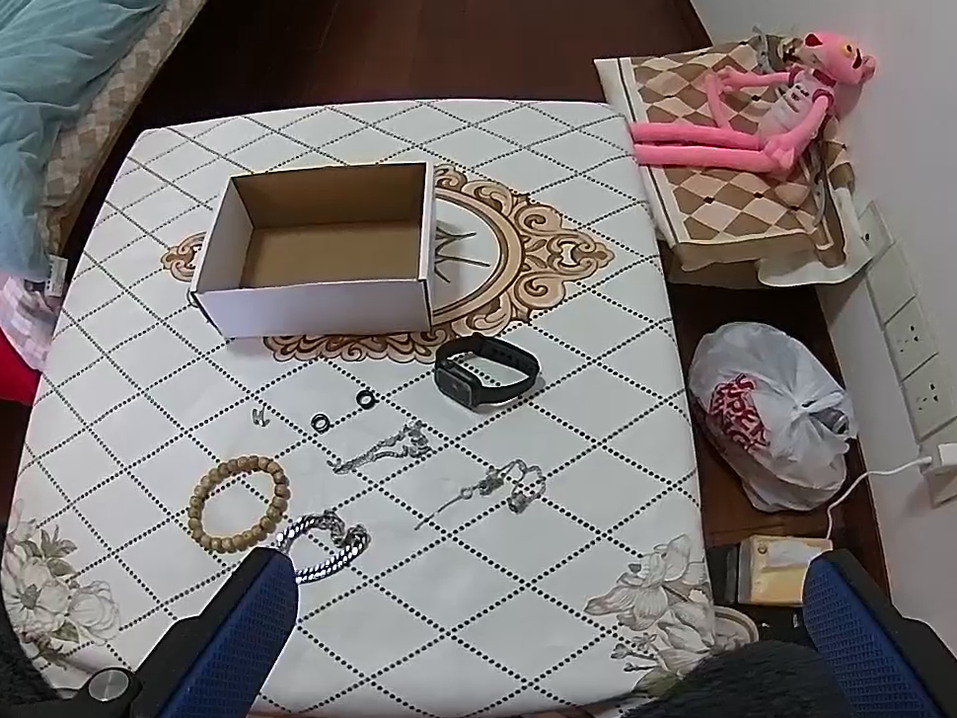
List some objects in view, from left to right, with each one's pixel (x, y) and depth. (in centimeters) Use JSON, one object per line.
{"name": "white cardboard box", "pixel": [330, 249], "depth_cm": 49.4}
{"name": "silver chain necklace", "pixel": [411, 441], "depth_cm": 42.9}
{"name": "black fitness band", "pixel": [461, 385], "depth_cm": 42.5}
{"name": "checkered cushion", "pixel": [707, 216], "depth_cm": 85.4}
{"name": "white plastic bag", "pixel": [772, 410], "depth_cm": 76.1}
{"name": "pink panther plush toy", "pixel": [821, 64], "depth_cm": 75.0}

